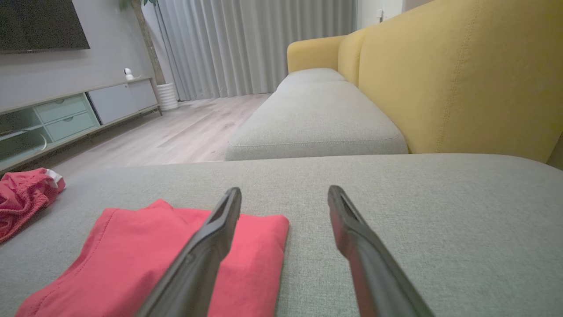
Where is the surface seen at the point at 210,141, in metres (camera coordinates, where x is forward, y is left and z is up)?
(1.775, 0.580, 0.281)

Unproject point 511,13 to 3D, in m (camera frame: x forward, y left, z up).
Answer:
(0.386, -0.448, 0.317)

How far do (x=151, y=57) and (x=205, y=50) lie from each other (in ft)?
2.81

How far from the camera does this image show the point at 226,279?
18.0 centimetres

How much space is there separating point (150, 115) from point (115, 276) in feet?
11.68

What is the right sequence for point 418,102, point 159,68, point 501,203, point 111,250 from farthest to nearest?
point 159,68 → point 418,102 → point 501,203 → point 111,250

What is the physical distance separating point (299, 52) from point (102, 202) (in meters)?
2.80

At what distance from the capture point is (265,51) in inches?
135.08

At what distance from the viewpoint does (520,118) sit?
1.534 ft

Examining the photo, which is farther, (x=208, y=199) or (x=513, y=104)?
(x=513, y=104)

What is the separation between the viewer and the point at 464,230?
0.751ft

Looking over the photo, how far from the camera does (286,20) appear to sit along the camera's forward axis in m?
3.19

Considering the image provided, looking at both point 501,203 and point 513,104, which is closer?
point 501,203

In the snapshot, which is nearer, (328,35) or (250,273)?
(250,273)

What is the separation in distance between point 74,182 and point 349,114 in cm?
77.4

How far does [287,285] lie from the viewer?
0.20m

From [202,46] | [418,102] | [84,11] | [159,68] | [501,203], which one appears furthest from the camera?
[202,46]

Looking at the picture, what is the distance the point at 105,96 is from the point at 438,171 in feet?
9.19

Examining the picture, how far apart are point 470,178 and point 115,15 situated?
3732 mm

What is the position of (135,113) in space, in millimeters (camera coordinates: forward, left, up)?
(2511, 1714, 734)

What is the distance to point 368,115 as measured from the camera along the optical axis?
721 millimetres

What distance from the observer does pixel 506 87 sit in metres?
0.44

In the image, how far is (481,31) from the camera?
0.41m
